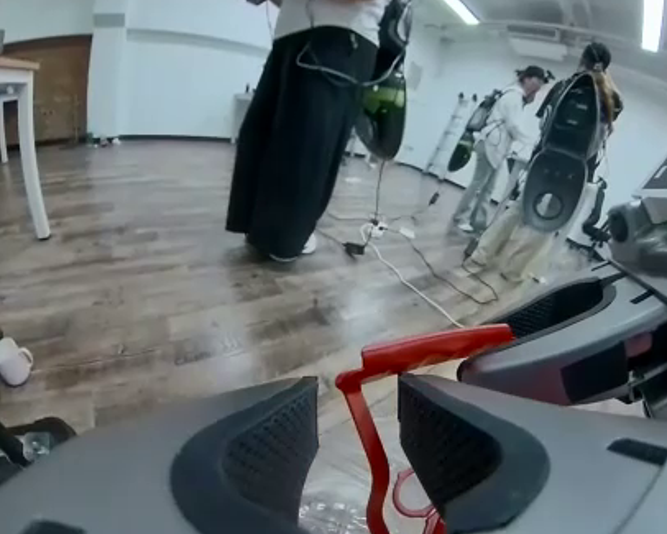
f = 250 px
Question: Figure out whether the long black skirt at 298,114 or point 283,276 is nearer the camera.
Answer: long black skirt at 298,114

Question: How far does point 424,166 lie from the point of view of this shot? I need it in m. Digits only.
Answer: 5.12

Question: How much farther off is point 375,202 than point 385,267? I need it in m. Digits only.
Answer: 0.98

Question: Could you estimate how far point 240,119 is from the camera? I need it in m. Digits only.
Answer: 3.46

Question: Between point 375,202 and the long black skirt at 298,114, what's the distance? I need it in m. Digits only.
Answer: 1.58

